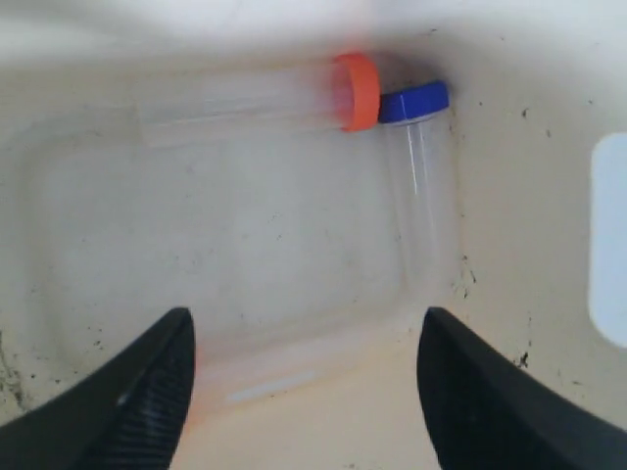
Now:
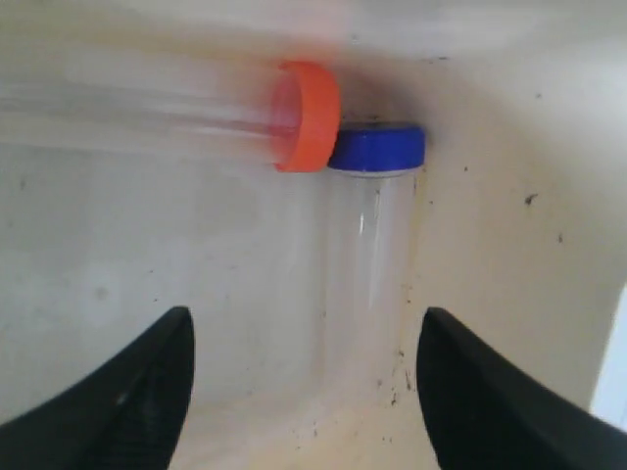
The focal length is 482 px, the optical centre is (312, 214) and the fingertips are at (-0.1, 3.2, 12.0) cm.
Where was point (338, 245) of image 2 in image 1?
[398, 181]
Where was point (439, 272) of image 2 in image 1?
[479, 187]
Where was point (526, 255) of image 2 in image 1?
[533, 154]
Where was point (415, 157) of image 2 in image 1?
[441, 102]
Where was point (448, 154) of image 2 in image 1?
[466, 96]
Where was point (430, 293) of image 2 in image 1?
[476, 207]
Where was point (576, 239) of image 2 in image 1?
[558, 131]
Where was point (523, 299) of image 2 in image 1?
[538, 187]
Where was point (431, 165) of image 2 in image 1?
[457, 108]
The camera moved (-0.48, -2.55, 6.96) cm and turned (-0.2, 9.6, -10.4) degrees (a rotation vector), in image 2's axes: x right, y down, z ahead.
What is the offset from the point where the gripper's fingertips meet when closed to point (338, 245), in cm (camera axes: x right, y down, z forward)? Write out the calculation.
Same point in image 1: (398, 181)
Lens distortion: small
Corrected for the turn = (398, 181) rotated by (0.2, -9.6, 10.4) degrees = (321, 188)
Disparity in y = 188 − 245 = -57 px
Pixels from centre = 188 − 214 = -26 px
Depth = (focal length × move down − pixels from centre × move ahead) ÷ disparity = (482 × (-2.55) − (-26) × 6.96) ÷ (-57) = (-1229.1 − (-180.96)) ÷ (-57) = -1048.14 ÷ (-57) = 18.4 cm
Right of the camera = (x − centre x) × depth ÷ focal length = (338 − 312) × 18.4 ÷ 482 = 1.0 cm
Down from the camera = (y − centre y) × depth ÷ focal length = (245 − 214) × 18.4 ÷ 482 = 1.2 cm
Offset = (right, down, depth) − fingertips = (1.0, 1.2, 18.4) − (-0.1, 3.2, 12.0) = (1.1, -2.0, 6.4) cm
Would closing now pinch that exact spot? no
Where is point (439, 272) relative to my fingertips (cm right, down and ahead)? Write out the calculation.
Same point in image 1: (479, 187)
Lens distortion: small
Corrected for the turn = (479, 187) rotated by (0.2, -9.6, 10.4) degrees = (395, 209)
Disparity in y = 209 − 272 = -63 px
Pixels from centre = 209 − 214 = -5 px
Depth = (focal length × move down − pixels from centre × move ahead) ÷ disparity = (482 × (-2.55) − (-5) × 6.96) ÷ (-63) = (-1229.1 − (-34.8)) ÷ (-63) = -1194.3 ÷ (-63) = 19.0 cm
Right of the camera = (x − centre x) × depth ÷ focal length = (439 − 312) × 19.0 ÷ 482 = 5.0 cm
Down from the camera = (y − centre y) × depth ÷ focal length = (272 − 214) × 19.0 ÷ 482 = 2.3 cm
Offset = (right, down, depth) − fingertips = (5.0, 2.3, 19.0) − (-0.1, 3.2, 12.0) = (5.1, -0.9, 7.0) cm
Would closing now pinch that exact spot? no
